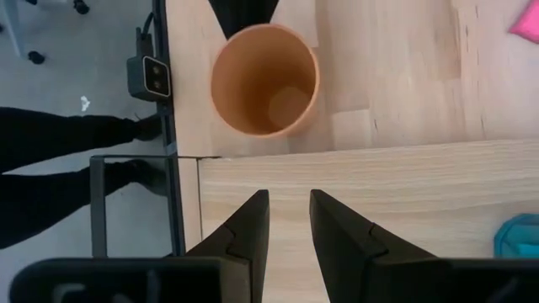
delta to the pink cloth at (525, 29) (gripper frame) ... Right: 23.8 cm, then up: 7.7 cm, then forward: 19.5 cm.
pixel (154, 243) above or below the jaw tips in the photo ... Below.
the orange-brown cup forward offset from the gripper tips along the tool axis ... 21.2 cm.
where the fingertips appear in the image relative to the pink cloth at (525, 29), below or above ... Below.
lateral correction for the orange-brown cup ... Left: 1.7 cm.
